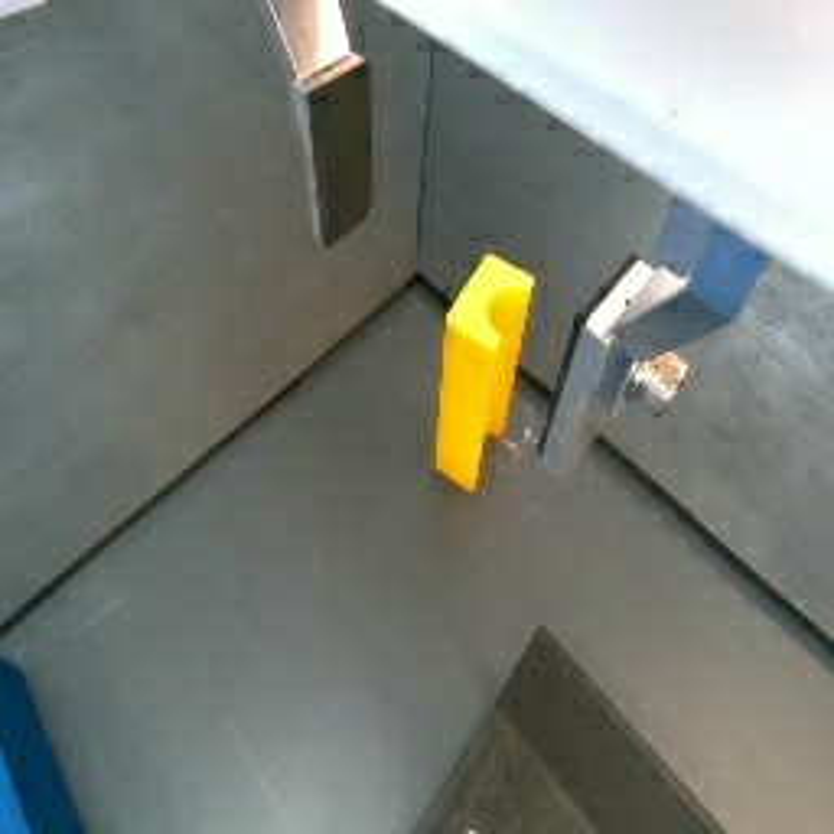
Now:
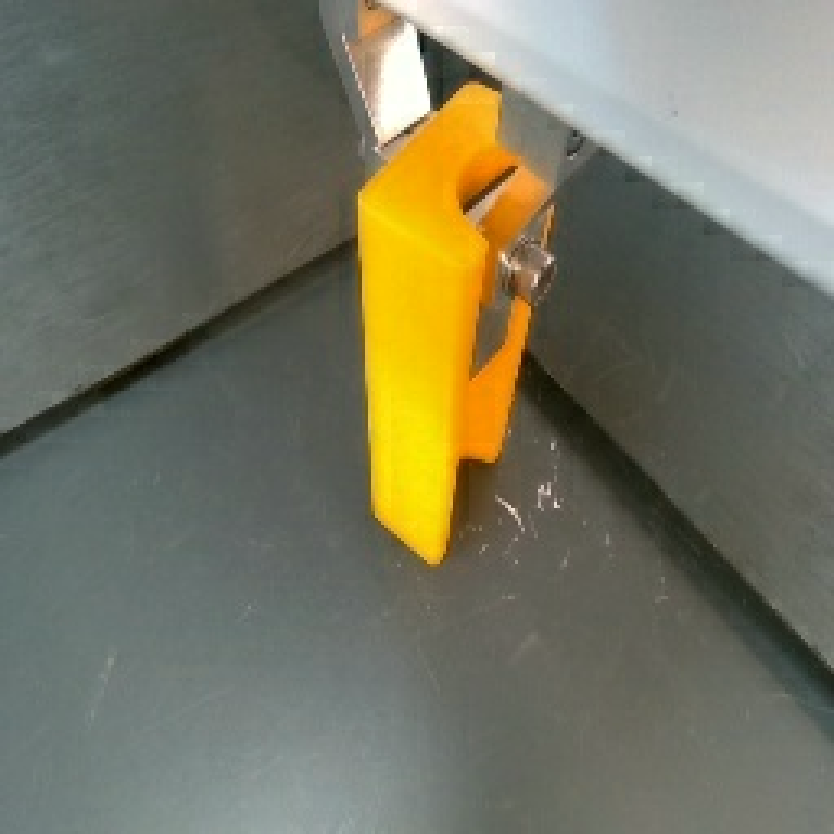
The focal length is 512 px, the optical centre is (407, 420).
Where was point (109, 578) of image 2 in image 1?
[299, 516]
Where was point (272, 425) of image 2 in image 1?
[368, 419]
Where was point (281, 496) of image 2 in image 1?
[385, 458]
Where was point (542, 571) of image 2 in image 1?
[532, 474]
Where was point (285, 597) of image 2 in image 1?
[400, 509]
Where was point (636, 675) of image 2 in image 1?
[583, 515]
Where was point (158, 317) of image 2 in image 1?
[288, 363]
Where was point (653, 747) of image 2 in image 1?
[592, 544]
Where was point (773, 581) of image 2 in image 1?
[642, 458]
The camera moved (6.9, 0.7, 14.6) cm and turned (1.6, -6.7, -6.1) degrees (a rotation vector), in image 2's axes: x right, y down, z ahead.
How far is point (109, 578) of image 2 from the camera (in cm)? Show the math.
Match in image 1: (299, 516)
Lens distortion: small, but non-square pixels can throw off triangulation
Estimated depth: about 17.7 cm
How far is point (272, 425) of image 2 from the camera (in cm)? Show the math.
Match in image 1: (368, 419)
Lens distortion: small
Without the rotation = (368, 419) rotated by (-1.6, 6.7, 6.1) degrees = (427, 432)
Shift in x = 427 - 272 = 155 px
Pixels from centre = 427 - 407 = 20 px
Depth = (focal length * move right - pixels from centre * move ahead) / shift = (512 * 6.9 - 20 * 14.6) / 155 = (3532.8 - 292) / 155 = 3240.8 / 155 = 20.9 cm
